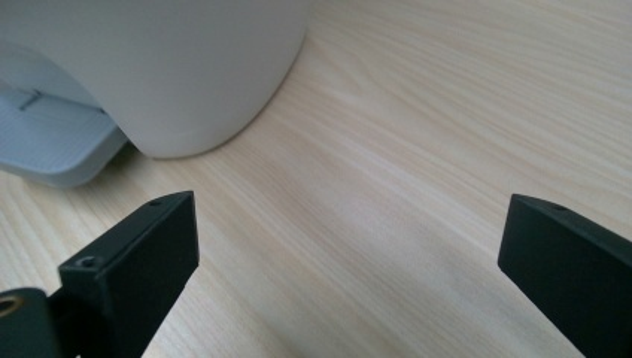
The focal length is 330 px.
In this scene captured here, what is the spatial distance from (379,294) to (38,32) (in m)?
0.154

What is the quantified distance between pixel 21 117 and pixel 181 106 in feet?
0.245

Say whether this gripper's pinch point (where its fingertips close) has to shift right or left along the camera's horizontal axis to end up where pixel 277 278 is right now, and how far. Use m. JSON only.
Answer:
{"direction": "left", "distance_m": 0.025}

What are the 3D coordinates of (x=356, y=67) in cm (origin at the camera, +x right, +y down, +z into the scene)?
(2.7, -7.3, 21.3)

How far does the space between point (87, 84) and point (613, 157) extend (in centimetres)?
25.5

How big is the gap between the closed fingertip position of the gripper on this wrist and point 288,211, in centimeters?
5.3

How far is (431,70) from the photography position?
0.213 m

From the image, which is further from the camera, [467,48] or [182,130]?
[467,48]

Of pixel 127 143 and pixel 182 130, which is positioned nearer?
pixel 182 130

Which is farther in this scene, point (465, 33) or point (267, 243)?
point (465, 33)

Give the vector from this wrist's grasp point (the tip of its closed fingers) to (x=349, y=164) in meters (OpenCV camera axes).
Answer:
(0.009, -0.014, 0.061)

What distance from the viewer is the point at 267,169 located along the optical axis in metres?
0.172

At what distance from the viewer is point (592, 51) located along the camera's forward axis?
0.222 metres

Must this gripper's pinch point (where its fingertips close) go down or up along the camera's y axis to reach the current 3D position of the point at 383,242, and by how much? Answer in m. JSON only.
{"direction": "down", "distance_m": 0.023}

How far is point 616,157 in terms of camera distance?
175 mm

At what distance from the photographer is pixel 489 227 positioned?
0.508 ft

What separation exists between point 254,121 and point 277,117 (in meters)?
0.014

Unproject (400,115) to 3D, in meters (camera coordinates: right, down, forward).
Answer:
(0.050, -0.037, 0.192)

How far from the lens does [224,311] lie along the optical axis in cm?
13.4

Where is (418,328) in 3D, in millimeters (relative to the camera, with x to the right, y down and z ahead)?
(42, 62, 132)

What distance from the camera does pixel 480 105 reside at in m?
0.196

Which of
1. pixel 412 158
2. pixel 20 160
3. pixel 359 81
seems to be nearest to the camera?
pixel 20 160

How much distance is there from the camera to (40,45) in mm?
106

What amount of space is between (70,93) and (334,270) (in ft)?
0.464

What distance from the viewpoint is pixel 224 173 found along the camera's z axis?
171 millimetres

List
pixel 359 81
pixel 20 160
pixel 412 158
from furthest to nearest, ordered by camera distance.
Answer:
1. pixel 359 81
2. pixel 412 158
3. pixel 20 160

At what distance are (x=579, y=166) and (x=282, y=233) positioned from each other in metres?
0.162
